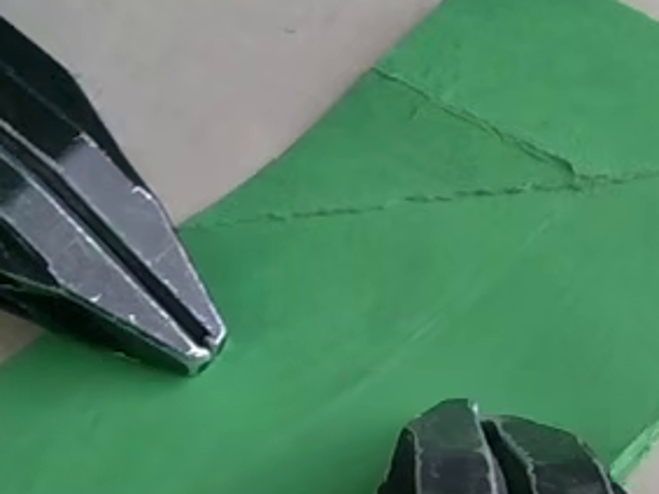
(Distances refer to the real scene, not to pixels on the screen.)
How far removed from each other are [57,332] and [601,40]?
0.09m

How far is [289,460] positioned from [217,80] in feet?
0.24

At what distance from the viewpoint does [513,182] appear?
12.4cm

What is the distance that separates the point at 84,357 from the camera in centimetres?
12.5

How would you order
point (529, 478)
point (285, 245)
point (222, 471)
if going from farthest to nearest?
point (285, 245), point (222, 471), point (529, 478)

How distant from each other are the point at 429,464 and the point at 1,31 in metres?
0.09

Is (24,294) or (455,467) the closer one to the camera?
(455,467)

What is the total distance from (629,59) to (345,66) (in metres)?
0.04

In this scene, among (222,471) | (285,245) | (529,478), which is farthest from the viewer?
(285,245)

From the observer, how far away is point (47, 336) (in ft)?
0.42

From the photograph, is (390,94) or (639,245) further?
(390,94)

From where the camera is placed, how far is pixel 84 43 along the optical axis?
0.567ft

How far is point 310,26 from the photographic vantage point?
15.9 centimetres

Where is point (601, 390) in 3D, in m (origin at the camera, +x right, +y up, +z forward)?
(0.032, -0.017, 0.103)

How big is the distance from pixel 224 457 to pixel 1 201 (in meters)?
0.04

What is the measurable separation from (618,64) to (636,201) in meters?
0.03

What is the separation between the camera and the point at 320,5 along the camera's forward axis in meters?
0.16

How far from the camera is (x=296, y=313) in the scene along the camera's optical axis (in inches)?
4.77

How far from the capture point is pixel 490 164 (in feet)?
0.42

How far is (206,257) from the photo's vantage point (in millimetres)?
132

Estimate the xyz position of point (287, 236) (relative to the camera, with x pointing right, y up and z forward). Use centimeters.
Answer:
(-0.6, 0.1, 13.0)

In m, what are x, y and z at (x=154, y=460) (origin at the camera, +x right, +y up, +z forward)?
(-0.021, -0.026, 0.112)

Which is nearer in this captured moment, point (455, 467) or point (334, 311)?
point (455, 467)
